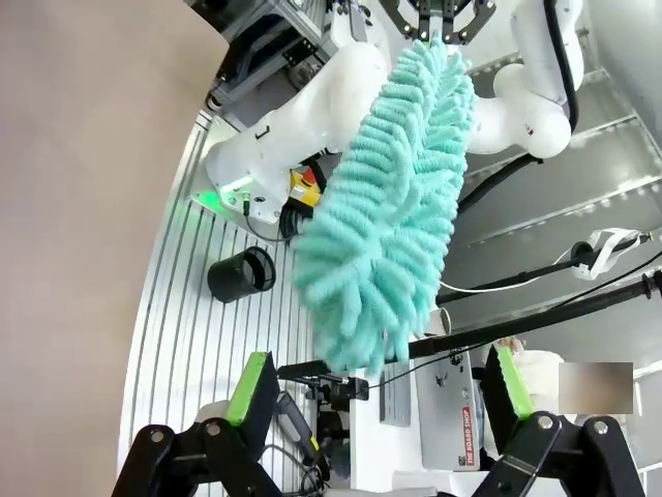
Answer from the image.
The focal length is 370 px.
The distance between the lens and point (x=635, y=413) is 175.9 cm.
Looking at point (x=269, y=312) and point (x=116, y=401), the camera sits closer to point (x=116, y=401).
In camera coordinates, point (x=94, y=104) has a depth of 41.4 cm.
